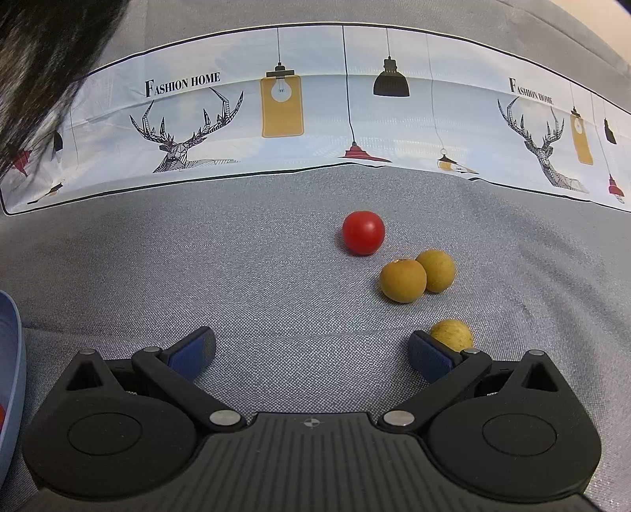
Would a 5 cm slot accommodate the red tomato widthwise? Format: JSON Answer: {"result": true}
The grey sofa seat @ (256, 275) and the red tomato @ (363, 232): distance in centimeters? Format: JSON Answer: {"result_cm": 7.6}
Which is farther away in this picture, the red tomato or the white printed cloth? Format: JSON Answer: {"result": "white printed cloth"}
